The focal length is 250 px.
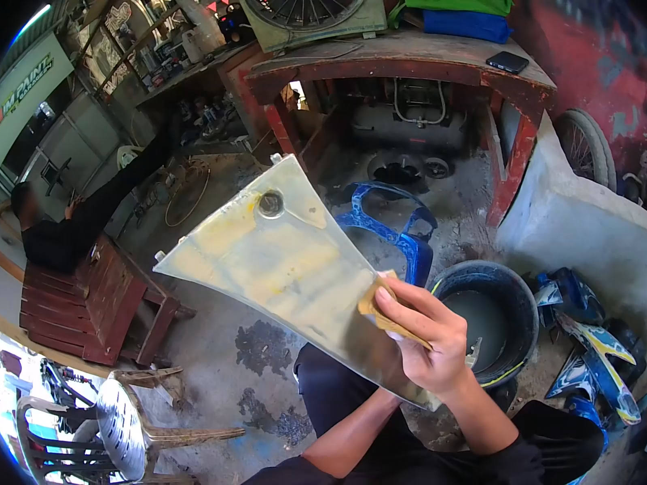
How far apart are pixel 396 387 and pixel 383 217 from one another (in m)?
0.851

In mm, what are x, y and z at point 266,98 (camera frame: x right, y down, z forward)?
(-172, -427, 637)

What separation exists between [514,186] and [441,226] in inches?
14.26

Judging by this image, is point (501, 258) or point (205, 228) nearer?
point (205, 228)

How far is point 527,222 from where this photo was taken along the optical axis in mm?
508

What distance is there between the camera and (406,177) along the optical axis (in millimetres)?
1035

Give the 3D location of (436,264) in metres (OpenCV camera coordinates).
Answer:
(0.414, 0.080, 0.844)

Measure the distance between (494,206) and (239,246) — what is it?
835 mm

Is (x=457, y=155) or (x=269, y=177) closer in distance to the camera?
(x=269, y=177)

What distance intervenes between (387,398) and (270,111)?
788 millimetres

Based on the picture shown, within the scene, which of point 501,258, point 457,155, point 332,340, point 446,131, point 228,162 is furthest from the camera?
point 228,162

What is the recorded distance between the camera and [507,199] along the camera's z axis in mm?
629

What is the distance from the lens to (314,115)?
3.583 ft

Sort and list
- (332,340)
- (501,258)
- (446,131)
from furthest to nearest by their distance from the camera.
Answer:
(446,131), (501,258), (332,340)

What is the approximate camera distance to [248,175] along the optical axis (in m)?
1.425

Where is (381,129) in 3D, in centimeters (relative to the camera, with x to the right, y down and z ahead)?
(23.9, -47.6, 94.7)

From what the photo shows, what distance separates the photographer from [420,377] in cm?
19.4

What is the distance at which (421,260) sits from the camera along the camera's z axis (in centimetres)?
64.1

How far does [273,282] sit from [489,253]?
35.03 inches

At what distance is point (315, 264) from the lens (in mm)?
165

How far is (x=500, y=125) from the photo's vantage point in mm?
742

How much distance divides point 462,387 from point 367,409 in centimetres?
14.9

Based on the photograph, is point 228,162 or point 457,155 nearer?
point 457,155
